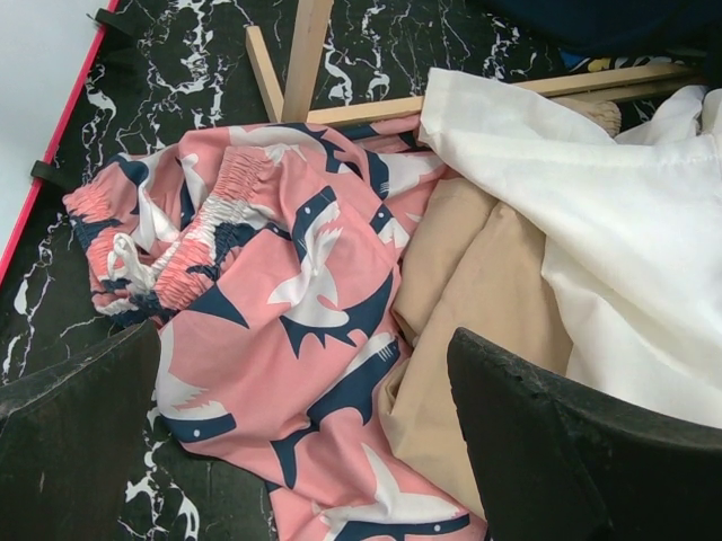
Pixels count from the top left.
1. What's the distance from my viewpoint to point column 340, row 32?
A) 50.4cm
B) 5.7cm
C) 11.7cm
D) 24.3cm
A
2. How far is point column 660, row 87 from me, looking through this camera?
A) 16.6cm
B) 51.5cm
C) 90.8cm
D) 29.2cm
B
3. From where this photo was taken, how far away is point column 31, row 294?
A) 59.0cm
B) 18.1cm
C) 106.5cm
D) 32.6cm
D
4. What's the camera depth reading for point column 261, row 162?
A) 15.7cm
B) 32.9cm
B
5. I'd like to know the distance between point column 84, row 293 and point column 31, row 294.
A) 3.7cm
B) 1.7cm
A
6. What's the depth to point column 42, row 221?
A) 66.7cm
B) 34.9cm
B
